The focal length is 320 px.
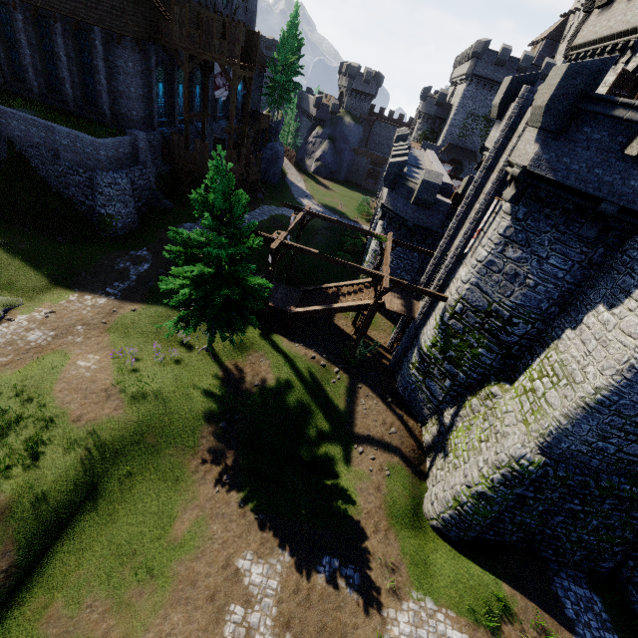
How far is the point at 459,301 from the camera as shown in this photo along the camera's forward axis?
16.0 metres

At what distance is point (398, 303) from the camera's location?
2056cm

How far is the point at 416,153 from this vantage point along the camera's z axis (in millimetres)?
43906

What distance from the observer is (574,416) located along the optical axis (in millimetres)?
11164

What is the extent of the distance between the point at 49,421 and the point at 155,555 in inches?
286

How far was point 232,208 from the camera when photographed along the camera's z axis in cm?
1363

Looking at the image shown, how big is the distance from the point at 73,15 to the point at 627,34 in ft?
106

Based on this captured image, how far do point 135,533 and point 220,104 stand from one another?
40.5 m

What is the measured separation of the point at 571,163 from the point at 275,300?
54.4 feet

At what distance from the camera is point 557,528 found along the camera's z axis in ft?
43.4

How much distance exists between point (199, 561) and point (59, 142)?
27.3 meters

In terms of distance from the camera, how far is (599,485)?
12094 mm

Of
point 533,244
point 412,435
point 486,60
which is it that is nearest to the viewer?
point 533,244

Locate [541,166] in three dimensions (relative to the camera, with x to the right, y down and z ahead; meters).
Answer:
(8.29, -5.66, 11.87)

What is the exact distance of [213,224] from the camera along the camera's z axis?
42.3 ft

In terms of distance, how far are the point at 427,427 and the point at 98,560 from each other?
1617 centimetres

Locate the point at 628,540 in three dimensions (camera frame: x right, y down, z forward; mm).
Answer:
(12470, 8936, 12852)

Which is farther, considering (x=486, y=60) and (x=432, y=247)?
(x=486, y=60)

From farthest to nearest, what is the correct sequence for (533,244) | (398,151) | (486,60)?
1. (486,60)
2. (398,151)
3. (533,244)

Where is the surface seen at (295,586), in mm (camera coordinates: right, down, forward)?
(-872, 9964, 11875)

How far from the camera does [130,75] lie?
23141 mm

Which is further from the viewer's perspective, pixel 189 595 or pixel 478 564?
pixel 478 564

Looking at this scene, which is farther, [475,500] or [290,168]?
[290,168]
